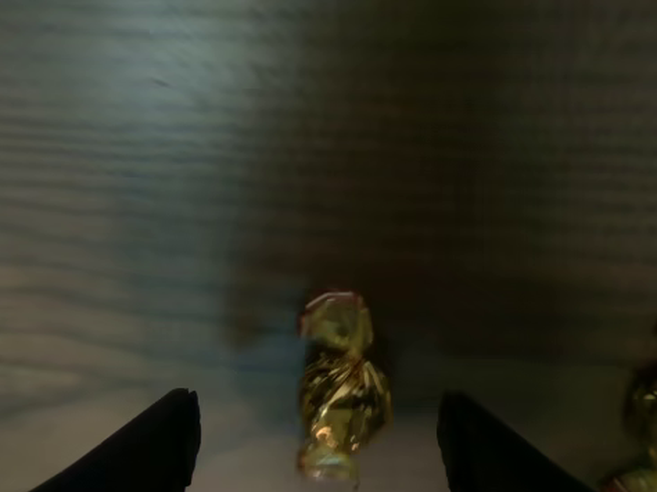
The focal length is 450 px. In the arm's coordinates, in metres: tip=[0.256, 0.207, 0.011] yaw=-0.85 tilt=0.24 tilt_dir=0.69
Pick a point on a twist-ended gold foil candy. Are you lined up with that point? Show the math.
Twist-ended gold foil candy: pixel (338, 395)
Spot straight below the gripper: (330, 375)
Error right in the picture ≈ 0.002 m
Error up in the picture ≈ -0.006 m
Picture right, in the arm's axes = (cos(yaw), sin(yaw)) = (cos(-0.85), sin(-0.85)) = (0.660, -0.751)
Picture up, in the arm's axes = (-sin(yaw), cos(yaw)) = (0.751, 0.660)
Move = error right × picture right + error up × picture up = 0.002 × (0.660, -0.751) + (-0.006) × (0.751, 0.660) = (-0.003, -0.005) m
Goal = tip + move = (0.256, 0.207) + (-0.003, -0.005) = (0.253, 0.202) m
Length of the move = √((-0.003)² + (-0.005)²) = 0.006 m
Lined up (within 0.02 m)? 0.006 < 0.02, so yes
